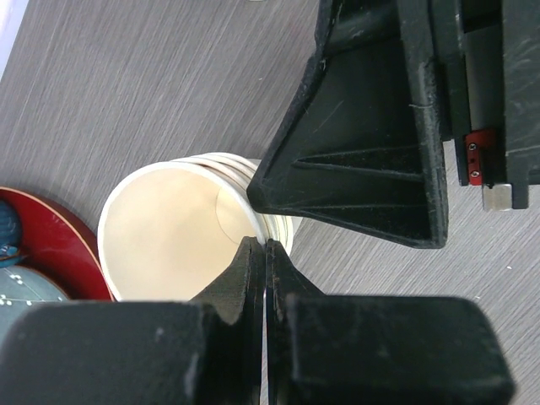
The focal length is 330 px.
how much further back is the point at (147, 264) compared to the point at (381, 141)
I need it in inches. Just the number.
3
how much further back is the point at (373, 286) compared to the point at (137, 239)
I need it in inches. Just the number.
5
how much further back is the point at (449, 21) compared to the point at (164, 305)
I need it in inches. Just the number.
1
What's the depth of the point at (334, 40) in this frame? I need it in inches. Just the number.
3
